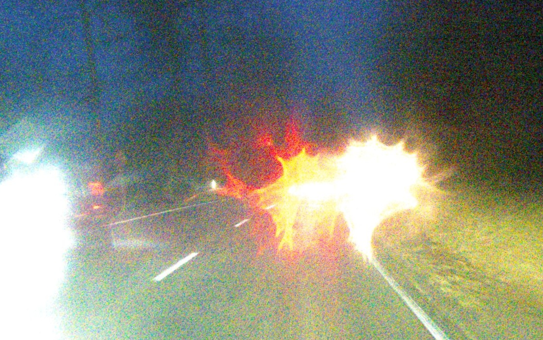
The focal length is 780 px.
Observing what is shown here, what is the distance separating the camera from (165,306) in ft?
28.8

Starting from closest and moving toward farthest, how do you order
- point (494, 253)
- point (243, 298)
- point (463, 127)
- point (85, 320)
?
1. point (85, 320)
2. point (243, 298)
3. point (494, 253)
4. point (463, 127)

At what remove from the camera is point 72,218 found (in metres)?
10.6

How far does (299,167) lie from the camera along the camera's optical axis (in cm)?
2815

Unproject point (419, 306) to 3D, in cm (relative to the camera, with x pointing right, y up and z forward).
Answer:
(175, -154, 917)

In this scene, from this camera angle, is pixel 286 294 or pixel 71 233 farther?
pixel 71 233

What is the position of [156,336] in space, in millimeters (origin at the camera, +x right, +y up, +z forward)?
(-1059, -1472, 7265)

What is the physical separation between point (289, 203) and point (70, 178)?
17062 mm

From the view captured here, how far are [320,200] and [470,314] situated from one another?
20.2 meters

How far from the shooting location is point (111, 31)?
37754 millimetres

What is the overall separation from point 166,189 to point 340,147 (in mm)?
28318

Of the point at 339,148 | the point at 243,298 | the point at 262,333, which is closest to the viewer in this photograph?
the point at 262,333

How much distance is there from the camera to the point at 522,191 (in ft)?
52.1

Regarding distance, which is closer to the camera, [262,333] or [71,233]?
[262,333]

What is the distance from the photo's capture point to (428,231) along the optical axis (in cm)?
1848

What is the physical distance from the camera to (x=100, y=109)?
36.4 metres

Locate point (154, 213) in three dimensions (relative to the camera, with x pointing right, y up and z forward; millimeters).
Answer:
(-4288, -1514, 28704)

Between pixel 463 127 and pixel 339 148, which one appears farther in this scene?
pixel 463 127

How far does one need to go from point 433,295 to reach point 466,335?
226 cm

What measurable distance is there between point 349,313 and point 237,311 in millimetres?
1270

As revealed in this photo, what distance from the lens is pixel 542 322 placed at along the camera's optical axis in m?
7.38

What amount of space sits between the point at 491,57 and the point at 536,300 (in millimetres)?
19633

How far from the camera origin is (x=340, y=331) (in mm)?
7730
